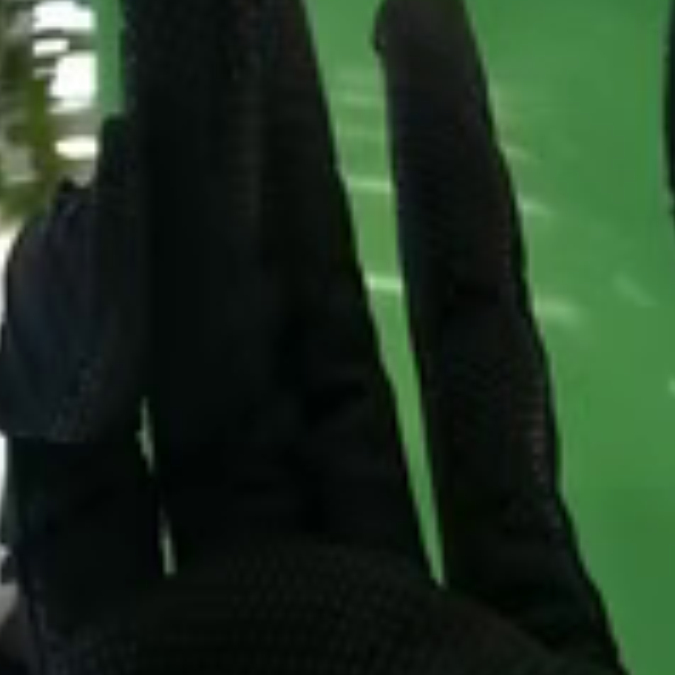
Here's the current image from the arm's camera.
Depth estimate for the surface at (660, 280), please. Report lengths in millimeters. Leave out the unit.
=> 1142
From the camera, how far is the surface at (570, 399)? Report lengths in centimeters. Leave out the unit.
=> 123.7
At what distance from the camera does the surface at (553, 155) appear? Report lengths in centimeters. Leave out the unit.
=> 115.3
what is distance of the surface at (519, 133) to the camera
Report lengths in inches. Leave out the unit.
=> 45.8
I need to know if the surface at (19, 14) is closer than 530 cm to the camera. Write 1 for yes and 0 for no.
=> 1
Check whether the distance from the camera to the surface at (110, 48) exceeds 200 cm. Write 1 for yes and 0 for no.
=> 0
